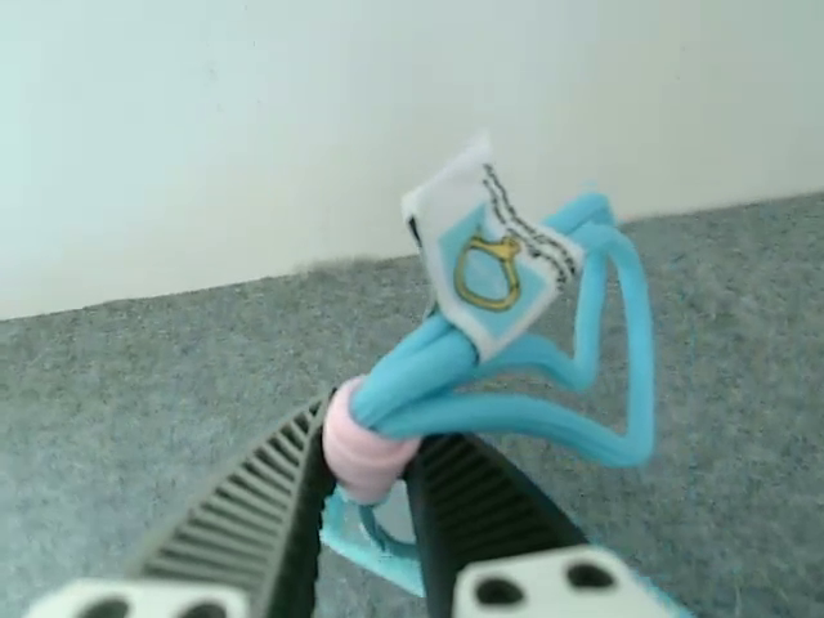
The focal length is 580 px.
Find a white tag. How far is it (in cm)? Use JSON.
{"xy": [496, 251], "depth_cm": 9.6}
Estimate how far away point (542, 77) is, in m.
0.357
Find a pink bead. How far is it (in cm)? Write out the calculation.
Position in the image: (358, 451)
Edge pixels: (329, 403), (395, 480)
Apparent size = sqrt((395 - 329)^2 + (480 - 403)^2) = 101 px
Actual size: about 1.9 cm
Depth = focal length * actual size / apparent size = 580 * 1.9 / 101 = 10.9 cm
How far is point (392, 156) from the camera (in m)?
0.384
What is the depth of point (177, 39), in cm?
30.1
